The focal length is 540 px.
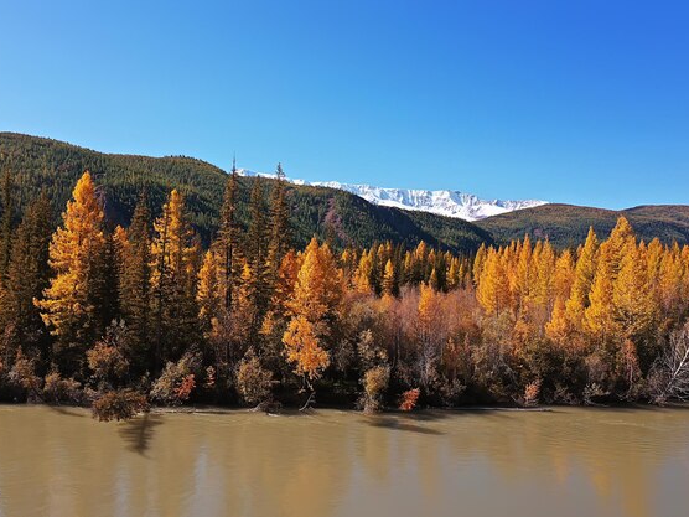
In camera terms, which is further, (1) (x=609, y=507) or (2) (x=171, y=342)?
(2) (x=171, y=342)

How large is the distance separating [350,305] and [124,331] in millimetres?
19326

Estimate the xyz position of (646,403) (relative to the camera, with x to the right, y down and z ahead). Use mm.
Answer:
(26835, 12915, 48735)

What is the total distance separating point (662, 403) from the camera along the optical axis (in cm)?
4798

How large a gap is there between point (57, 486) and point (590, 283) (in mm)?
60120

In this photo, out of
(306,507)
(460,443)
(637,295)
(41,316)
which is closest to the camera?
(306,507)

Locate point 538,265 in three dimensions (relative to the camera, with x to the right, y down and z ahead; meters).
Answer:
(28.53, 1.11, 80.20)

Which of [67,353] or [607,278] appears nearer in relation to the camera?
[67,353]

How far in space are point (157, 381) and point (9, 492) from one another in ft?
55.2

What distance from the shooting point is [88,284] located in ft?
133

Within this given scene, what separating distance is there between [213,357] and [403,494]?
23.1 meters

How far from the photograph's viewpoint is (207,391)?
41.3m

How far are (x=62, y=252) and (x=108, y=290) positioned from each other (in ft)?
14.5

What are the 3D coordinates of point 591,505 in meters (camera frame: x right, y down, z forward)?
(11.28, 11.27, 24.93)

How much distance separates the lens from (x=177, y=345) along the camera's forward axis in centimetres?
4351

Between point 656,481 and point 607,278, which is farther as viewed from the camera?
point 607,278

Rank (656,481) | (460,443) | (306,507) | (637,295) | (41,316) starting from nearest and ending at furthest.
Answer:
1. (306,507)
2. (656,481)
3. (460,443)
4. (41,316)
5. (637,295)

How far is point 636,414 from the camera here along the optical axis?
44743 mm

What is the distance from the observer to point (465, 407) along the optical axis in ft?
148

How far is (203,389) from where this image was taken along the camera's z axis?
41.2m

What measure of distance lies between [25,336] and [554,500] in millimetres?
37684

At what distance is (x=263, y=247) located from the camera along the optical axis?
1978 inches

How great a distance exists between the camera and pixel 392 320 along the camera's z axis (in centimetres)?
4848
